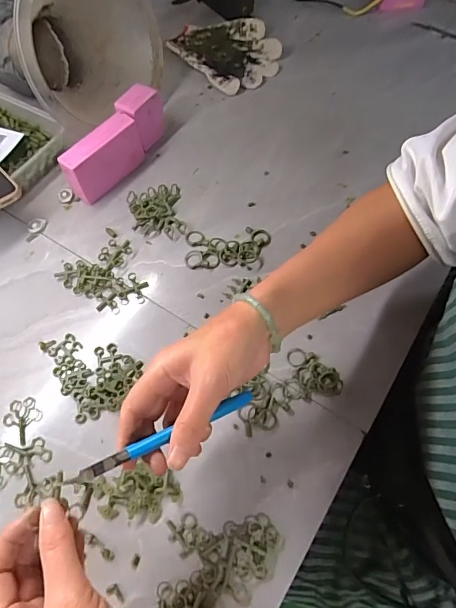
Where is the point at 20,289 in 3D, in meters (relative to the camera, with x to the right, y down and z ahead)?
(-0.248, -0.018, 0.499)

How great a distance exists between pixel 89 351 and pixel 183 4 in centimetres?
61.4

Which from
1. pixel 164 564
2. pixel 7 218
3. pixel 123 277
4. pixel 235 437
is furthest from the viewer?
pixel 7 218

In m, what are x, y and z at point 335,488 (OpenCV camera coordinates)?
(0.095, 0.163, 0.390)

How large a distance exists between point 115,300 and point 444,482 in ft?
1.21

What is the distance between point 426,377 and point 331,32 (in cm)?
60.6

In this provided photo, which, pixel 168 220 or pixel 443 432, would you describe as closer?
pixel 443 432

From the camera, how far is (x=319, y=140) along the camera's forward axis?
59.8 cm

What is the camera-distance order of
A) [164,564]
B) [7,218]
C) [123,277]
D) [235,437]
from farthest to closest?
[7,218], [123,277], [235,437], [164,564]

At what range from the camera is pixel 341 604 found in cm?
47.9

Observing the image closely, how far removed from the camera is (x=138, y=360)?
1.475ft

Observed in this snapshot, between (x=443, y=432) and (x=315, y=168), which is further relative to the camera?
(x=315, y=168)

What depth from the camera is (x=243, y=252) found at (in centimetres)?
50.6

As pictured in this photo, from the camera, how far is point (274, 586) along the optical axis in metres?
0.36

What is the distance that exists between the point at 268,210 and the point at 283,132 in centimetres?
15.1

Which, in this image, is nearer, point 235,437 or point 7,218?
point 235,437

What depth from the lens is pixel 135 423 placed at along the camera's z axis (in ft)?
1.09

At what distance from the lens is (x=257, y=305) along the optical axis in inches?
12.99

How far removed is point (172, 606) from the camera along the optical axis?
1.141 ft

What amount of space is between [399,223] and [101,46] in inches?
19.75

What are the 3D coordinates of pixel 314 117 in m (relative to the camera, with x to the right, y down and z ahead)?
(0.126, -0.277, 0.625)

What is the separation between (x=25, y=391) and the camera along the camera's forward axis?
44.0cm

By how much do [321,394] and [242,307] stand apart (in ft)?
0.48
